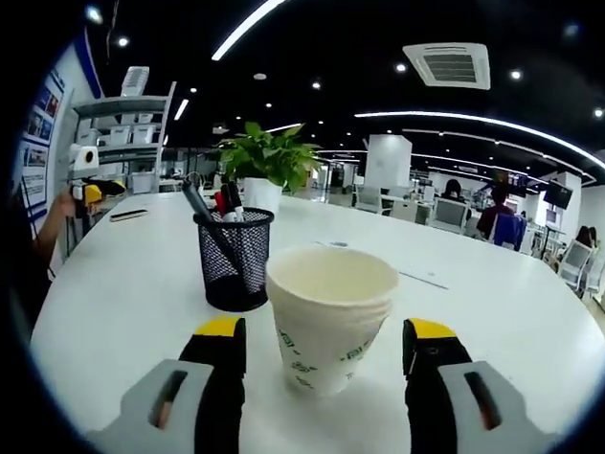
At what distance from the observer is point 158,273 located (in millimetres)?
240

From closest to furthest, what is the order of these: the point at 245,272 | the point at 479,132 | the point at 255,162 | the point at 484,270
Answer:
the point at 245,272 < the point at 484,270 < the point at 255,162 < the point at 479,132

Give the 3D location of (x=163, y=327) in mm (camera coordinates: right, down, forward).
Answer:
(-140, 96, 145)

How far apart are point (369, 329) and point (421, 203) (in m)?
3.31

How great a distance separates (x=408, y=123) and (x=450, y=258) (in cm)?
523.0

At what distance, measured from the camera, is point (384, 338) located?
0.535 ft

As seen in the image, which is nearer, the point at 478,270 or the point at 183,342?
the point at 183,342

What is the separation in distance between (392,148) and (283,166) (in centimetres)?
524.4

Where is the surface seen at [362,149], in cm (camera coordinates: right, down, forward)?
(164.6, -217.2, 519.9)

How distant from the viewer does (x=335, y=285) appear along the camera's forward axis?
93mm

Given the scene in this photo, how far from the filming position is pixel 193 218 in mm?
179

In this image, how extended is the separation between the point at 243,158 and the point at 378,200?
277.0 cm

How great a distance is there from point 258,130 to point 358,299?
70.0 centimetres

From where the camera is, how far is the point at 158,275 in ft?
0.77

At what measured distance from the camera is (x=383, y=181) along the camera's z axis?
5086 millimetres

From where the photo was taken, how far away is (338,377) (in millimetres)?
93

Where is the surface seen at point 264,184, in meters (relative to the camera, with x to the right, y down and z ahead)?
(-0.134, -0.150, 0.694)

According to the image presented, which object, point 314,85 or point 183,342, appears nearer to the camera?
point 183,342

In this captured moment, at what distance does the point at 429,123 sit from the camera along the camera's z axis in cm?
374.9

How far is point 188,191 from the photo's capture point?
15.6 cm

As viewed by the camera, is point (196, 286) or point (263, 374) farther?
point (196, 286)

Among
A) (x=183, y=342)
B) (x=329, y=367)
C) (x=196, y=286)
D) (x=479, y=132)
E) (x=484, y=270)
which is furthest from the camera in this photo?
(x=479, y=132)

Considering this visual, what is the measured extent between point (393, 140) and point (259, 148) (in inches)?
211.41
